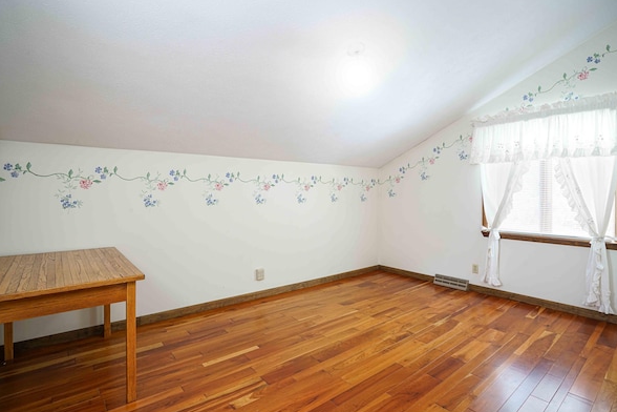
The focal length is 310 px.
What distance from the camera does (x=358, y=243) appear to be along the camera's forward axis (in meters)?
4.32

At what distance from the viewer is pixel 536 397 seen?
65.5 inches

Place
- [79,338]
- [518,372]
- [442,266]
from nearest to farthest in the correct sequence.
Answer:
[518,372]
[79,338]
[442,266]

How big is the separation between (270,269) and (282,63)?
2.13 m

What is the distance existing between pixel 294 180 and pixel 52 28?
2.40 m

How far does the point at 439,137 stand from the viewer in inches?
151

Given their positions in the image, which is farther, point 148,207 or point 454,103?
point 454,103

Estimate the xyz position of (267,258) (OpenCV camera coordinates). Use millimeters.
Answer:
(-453, 574, 3414)

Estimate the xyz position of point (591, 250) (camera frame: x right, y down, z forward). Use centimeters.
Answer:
(252, 40, 267)

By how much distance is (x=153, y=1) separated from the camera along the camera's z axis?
1.52 meters

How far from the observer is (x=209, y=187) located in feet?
9.89

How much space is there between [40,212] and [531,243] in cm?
431

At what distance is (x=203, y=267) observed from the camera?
117 inches

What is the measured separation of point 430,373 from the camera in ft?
6.23

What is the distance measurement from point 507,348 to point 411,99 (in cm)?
224

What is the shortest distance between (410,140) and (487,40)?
5.14ft

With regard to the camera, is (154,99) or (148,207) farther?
(148,207)

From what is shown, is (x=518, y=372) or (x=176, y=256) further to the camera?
(x=176, y=256)

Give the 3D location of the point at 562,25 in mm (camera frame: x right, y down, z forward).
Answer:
(2055, -1450, 2468)

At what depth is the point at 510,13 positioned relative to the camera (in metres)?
2.18

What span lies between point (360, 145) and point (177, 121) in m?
2.02

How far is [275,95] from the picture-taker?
242 cm

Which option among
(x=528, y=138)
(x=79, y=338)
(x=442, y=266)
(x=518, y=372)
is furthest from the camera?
(x=442, y=266)
